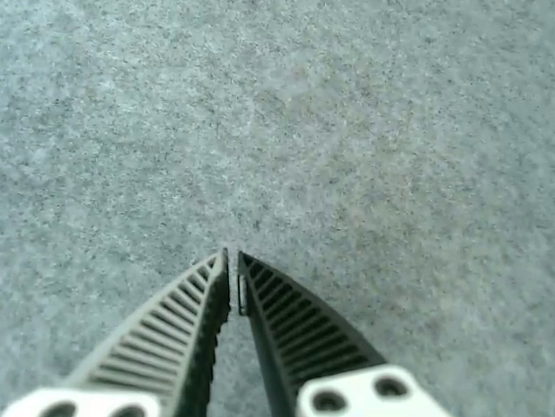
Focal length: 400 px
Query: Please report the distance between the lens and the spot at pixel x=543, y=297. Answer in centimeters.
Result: 20.1cm
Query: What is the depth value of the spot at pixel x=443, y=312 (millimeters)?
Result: 187mm
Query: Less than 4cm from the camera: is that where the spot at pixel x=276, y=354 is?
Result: no
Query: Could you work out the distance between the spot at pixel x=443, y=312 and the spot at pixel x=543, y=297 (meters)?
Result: 0.057m
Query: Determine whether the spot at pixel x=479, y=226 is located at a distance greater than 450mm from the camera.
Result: no
